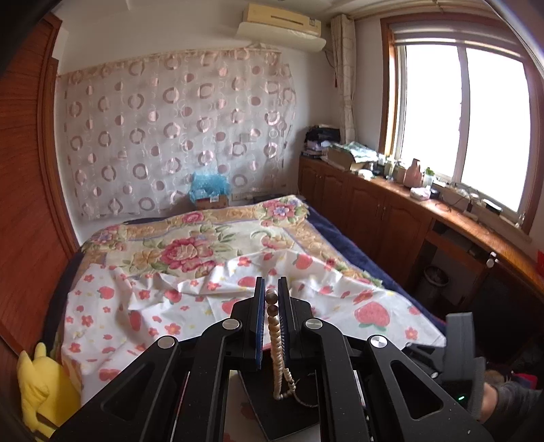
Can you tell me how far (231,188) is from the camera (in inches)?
79.27

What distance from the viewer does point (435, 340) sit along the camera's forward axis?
0.942ft

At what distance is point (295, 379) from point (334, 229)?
3.425 ft

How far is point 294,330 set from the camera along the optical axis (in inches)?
3.15

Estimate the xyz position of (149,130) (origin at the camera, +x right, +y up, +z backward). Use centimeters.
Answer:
(-104.5, 87.0, -142.1)

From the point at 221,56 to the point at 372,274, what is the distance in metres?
2.041

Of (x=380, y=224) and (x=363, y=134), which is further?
(x=363, y=134)

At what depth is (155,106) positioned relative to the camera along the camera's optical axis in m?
1.345

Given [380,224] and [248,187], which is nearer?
[380,224]

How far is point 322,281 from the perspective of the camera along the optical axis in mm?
728

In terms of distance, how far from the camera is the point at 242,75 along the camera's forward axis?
59.41 inches

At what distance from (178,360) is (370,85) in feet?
7.412

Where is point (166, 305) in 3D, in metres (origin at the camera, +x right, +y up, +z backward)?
(-0.380, -0.269, -0.656)

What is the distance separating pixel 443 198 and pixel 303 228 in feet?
3.639

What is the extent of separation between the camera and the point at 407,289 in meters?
1.305

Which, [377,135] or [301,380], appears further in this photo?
[377,135]

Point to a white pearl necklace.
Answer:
(276,342)

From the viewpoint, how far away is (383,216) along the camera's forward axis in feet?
4.456
